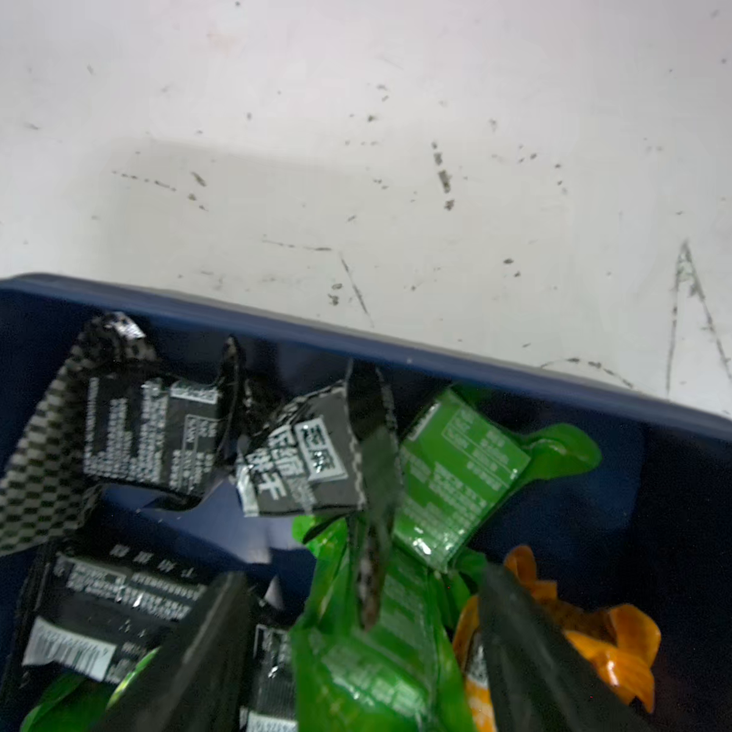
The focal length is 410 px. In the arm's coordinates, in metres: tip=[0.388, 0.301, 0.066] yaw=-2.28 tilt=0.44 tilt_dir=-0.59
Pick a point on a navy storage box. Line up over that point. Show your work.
Navy storage box: at (688, 532)
Where the gripper would land: (369, 513)
Error right in the picture ≈ 0.087 m
Error up in the picture ≈ 0.008 m, after correcting for the viewing angle (in raw pixels, the point is below the landing spot)
Picture right, in the arm's axes = (cos(yaw), sin(yaw)) = (cos(-2.28), sin(-2.28)) = (-0.651, -0.759)
Picture up, in the arm's axes = (-sin(yaw), cos(yaw)) = (0.759, -0.651)
Move = error right × picture right + error up × picture up = 0.087 × (-0.651, -0.759) + 0.008 × (0.759, -0.651) = (-0.051, -0.071) m
New position = tip + move = (0.388, 0.301) + (-0.051, -0.071) = (0.337, 0.230) m
Distance to move = √((-0.051)² + (-0.071)²) = 0.087 m
Lined up already (within 0.02 m)? 0.087 ≥ 0.02, so no
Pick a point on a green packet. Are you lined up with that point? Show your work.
Green packet: at (468, 463)
Where the gripper would land: (369, 513)
Error right in the picture ≈ 0.029 m
Error up in the picture ≈ 0.023 m
Picture right, in the arm's axes = (cos(yaw), sin(yaw)) = (cos(-2.28), sin(-2.28)) = (-0.651, -0.759)
Picture up, in the arm's axes = (-sin(yaw), cos(yaw)) = (0.759, -0.651)
Move = error right × picture right + error up × picture up = 0.029 × (-0.651, -0.759) + 0.023 × (0.759, -0.651) = (-0.001, -0.037) m
New position = tip + move = (0.388, 0.301) + (-0.001, -0.037) = (0.387, 0.264) m
Distance to move = √((-0.001)² + (-0.037)²) = 0.037 m
Lined up (within 0.02 m)? 0.037 ≥ 0.02, so no
